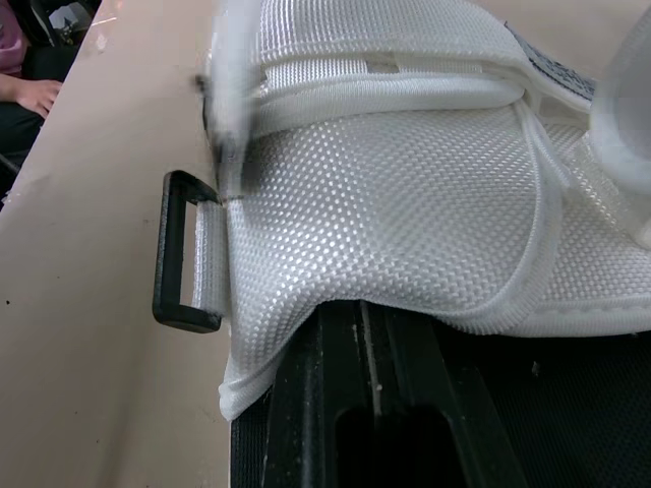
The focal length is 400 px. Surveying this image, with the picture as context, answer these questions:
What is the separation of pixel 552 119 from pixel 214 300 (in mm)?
91

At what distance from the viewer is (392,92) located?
7.9cm

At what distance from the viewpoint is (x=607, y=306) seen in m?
0.07

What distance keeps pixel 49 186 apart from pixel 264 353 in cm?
19.0

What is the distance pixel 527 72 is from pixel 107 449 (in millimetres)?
145

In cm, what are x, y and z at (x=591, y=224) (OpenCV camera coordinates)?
(5.4, -0.4, 7.9)

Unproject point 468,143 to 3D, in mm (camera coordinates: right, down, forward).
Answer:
(29, -20, 80)

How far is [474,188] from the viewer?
0.07 metres

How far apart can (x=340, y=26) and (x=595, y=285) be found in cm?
7.1

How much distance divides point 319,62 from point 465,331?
0.06 metres

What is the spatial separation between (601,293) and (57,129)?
275 mm

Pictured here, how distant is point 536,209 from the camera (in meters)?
0.07

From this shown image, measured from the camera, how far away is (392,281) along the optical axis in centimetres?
6.0

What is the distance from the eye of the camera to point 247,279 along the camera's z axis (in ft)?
0.24

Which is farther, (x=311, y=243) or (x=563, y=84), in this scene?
(x=563, y=84)

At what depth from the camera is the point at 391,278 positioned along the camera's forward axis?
0.06 meters

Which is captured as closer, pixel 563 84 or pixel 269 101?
pixel 269 101

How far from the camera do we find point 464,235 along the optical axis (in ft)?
0.22

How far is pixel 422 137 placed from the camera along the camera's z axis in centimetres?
7.8

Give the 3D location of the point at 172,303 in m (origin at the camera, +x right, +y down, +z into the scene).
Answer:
(-0.028, 0.011, 0.073)

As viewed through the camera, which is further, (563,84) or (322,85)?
(563,84)
